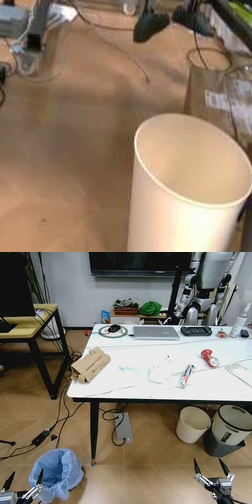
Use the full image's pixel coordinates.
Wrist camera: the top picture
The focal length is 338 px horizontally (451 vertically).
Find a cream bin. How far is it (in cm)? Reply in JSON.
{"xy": [185, 205], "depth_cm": 55.5}
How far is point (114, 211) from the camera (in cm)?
88.2
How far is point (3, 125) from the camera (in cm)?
110.1
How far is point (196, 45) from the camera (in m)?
1.773
